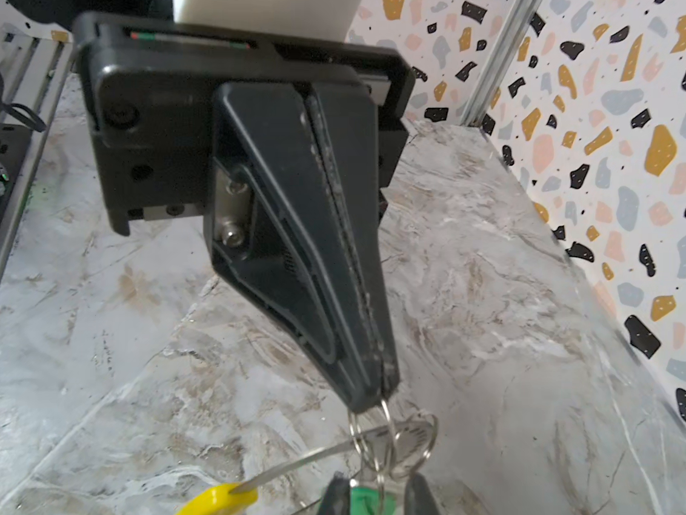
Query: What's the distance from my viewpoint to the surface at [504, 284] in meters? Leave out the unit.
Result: 0.553
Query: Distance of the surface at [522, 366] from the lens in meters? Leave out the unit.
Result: 0.469
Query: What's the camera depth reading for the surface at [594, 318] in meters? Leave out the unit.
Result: 0.555
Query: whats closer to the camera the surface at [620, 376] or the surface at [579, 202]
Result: surface at [620, 376]
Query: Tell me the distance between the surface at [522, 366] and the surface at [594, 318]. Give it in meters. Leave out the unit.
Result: 0.174
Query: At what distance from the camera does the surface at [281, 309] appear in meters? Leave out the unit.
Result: 0.123
